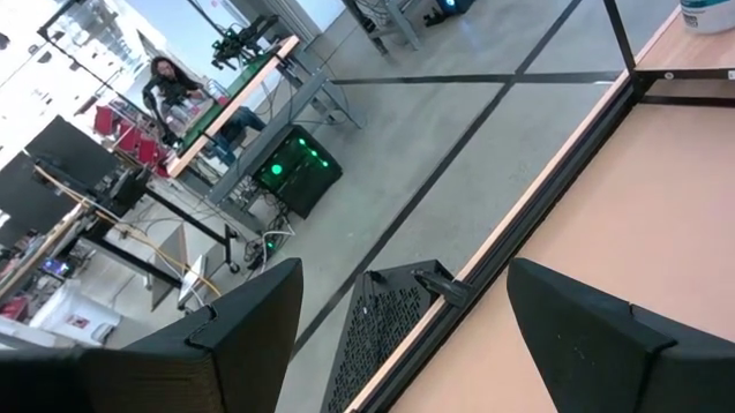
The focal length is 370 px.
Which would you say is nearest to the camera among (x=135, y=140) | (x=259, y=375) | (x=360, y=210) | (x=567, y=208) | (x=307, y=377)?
(x=259, y=375)

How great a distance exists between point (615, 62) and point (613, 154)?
1479mm

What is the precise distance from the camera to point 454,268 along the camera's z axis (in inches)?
53.54

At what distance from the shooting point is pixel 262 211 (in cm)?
261.0

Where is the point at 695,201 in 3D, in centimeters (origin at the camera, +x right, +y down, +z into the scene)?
(30.1, -0.5, 33.6)

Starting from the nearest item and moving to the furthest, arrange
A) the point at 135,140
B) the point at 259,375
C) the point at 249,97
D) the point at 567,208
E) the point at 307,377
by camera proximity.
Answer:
the point at 259,375
the point at 567,208
the point at 307,377
the point at 249,97
the point at 135,140

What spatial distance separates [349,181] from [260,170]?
551 mm

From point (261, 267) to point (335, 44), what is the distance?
3054 mm

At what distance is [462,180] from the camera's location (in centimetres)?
166.6

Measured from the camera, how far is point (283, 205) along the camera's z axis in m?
2.50

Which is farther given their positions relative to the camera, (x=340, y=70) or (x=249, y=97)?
(x=340, y=70)

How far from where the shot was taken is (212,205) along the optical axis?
2331mm

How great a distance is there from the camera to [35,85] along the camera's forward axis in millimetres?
3050

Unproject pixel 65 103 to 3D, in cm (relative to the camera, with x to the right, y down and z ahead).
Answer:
(-255.7, -87.2, 315.9)

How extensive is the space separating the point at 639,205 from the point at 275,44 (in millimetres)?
2402

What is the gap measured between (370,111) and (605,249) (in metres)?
2.63

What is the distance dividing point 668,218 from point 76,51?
405.4 cm

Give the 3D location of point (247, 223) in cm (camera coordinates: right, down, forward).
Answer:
(-79.8, 11.2, 249.0)

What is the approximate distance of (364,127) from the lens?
9.005 ft

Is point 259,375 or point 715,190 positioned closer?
point 259,375

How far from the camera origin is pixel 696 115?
0.39 m

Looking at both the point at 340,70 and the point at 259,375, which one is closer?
the point at 259,375

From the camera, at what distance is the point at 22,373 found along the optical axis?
3.6 centimetres
